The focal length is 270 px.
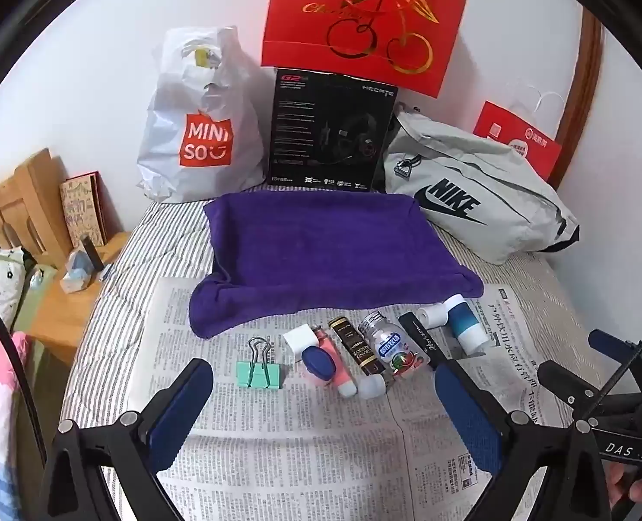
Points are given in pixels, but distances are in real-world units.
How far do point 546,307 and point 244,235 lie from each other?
57.0 cm

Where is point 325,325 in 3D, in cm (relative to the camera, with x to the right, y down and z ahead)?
(0.6, 7.5, 29.7)

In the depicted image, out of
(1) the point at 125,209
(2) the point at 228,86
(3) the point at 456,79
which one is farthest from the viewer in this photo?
(1) the point at 125,209

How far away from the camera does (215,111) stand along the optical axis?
30.8 cm

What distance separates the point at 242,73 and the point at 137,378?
1.380ft

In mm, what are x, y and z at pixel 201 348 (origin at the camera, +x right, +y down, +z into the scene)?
(-128, 91, 251)

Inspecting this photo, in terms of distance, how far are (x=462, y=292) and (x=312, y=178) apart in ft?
1.12

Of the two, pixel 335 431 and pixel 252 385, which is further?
pixel 252 385

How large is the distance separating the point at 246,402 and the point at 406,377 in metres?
0.17

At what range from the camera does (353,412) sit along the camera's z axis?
0.722 feet

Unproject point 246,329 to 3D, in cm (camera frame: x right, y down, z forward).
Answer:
(-8.3, 7.5, 27.8)

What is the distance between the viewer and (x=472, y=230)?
423 mm

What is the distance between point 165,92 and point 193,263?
27.1cm

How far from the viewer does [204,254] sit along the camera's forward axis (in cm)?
35.4

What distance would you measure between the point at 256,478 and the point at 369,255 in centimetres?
31.9

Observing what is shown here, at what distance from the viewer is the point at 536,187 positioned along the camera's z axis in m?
0.33

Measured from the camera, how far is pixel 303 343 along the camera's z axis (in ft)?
0.81

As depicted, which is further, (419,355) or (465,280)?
(465,280)

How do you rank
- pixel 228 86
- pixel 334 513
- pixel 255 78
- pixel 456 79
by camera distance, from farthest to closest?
pixel 456 79 → pixel 255 78 → pixel 228 86 → pixel 334 513

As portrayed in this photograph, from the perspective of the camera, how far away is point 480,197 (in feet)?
1.30

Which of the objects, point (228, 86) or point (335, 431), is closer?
point (335, 431)

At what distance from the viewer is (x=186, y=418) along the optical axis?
7.4 cm

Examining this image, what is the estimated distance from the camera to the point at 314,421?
8.19 inches
